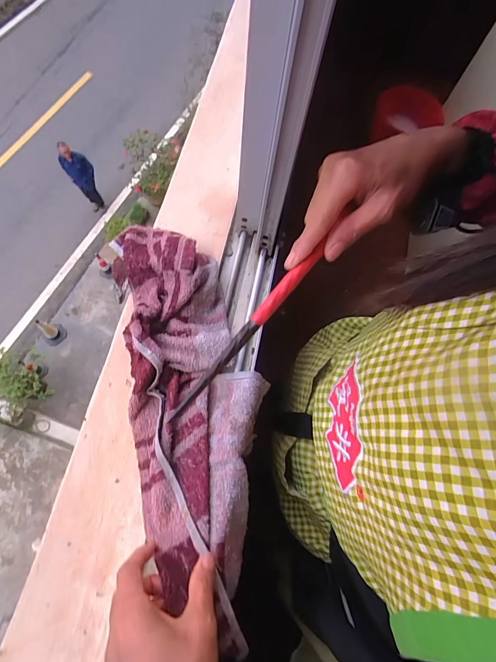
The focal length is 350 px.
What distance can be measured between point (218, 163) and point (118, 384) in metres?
0.346

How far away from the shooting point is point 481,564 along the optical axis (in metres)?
0.175

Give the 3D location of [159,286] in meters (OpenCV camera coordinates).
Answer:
(-0.103, -0.052, 0.405)

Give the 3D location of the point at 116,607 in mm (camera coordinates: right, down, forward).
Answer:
(-98, 207, 259)

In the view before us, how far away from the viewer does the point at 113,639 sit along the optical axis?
244 mm

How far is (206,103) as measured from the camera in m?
0.559

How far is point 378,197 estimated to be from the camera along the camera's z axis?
0.273m

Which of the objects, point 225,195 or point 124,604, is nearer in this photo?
point 124,604

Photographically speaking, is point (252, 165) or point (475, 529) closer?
point (475, 529)

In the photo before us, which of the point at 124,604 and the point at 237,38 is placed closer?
the point at 124,604

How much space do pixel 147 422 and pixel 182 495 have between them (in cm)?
8.5

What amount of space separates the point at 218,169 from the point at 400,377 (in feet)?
1.353

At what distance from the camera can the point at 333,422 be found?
321 mm

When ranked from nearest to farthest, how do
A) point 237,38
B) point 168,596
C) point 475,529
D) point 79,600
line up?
1. point 475,529
2. point 168,596
3. point 79,600
4. point 237,38

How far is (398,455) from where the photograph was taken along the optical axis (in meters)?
0.218

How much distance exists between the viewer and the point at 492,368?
0.179 metres

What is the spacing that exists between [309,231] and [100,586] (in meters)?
0.382

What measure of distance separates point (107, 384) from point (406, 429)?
314 mm

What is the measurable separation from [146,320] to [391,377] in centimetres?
24.6

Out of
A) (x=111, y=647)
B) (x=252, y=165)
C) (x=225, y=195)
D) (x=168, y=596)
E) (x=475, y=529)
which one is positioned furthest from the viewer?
(x=225, y=195)

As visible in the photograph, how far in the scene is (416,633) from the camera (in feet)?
0.692

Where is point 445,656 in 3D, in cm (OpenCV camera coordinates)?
(10.4, 17.2, 18.4)

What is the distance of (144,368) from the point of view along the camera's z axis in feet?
1.188
